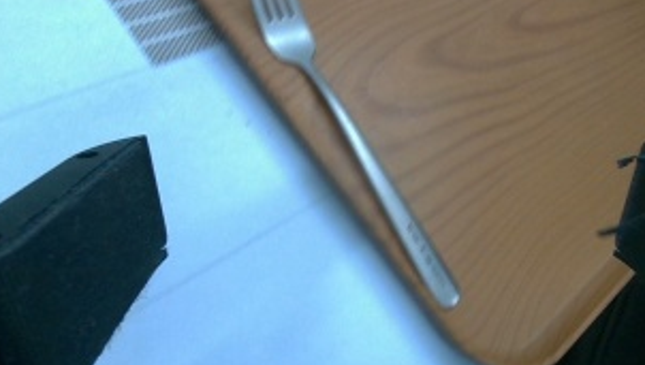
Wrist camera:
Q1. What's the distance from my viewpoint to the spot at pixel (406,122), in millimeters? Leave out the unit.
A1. 226

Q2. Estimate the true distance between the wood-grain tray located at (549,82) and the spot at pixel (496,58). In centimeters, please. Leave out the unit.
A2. 3.6

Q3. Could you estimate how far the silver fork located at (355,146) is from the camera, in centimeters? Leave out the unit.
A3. 21.1

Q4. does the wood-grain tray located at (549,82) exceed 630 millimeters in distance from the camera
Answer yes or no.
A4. no

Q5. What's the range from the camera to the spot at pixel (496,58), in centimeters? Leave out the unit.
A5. 26.1

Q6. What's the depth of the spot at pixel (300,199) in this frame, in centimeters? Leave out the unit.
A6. 20.0

